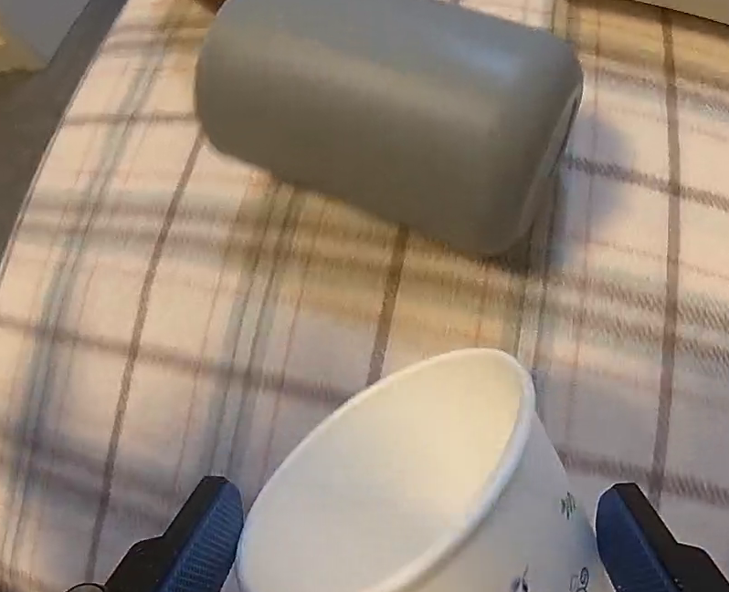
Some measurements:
The camera is separated from the surface at 329,403 by 6.9 inches.
Ranking the surface at 147,122 and the surface at 377,126 by depth, the farther comes out as the surface at 147,122.
The depth of the surface at 200,356 is 7.5 inches.
From the lens, the surface at 77,0 is about 43.1 inches away.
The distance from the surface at 200,356 to the surface at 329,403 is 2.0 inches.
The surface at 693,136 and the surface at 377,126 are 5.0 inches apart.
From the viewpoint of this photo, the surface at 362,255 is 7.5 inches away.
